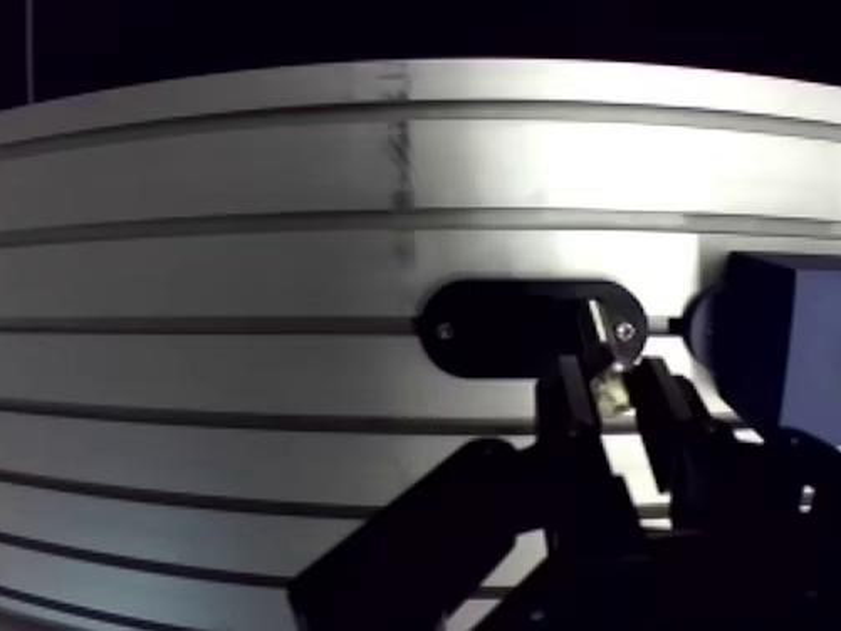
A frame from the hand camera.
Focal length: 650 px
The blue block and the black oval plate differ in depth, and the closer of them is the blue block.
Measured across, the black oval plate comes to 0.04 m.
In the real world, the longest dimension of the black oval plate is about 0.11 m.
